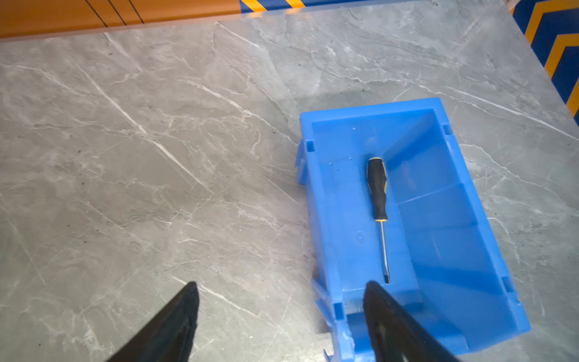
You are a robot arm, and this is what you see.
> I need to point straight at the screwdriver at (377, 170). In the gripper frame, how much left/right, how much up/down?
Right by 13.8 cm, then down by 3.5 cm
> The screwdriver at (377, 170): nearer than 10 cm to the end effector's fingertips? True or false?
False
